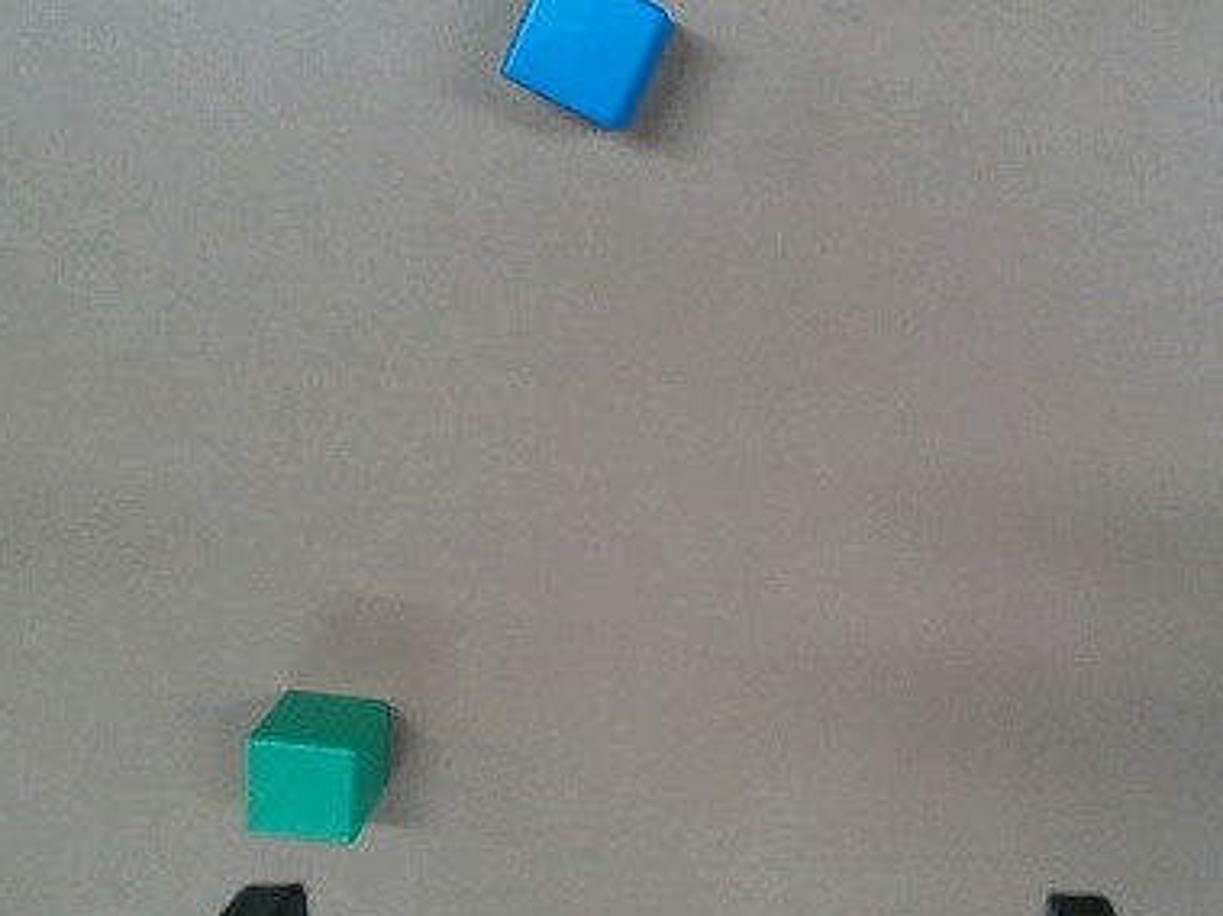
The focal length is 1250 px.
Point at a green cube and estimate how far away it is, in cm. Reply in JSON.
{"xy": [317, 769], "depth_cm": 55.5}
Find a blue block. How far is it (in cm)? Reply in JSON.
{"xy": [588, 43], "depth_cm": 47.3}
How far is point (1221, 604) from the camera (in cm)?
58.7
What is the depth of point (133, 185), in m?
0.534
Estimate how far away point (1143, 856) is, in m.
0.620
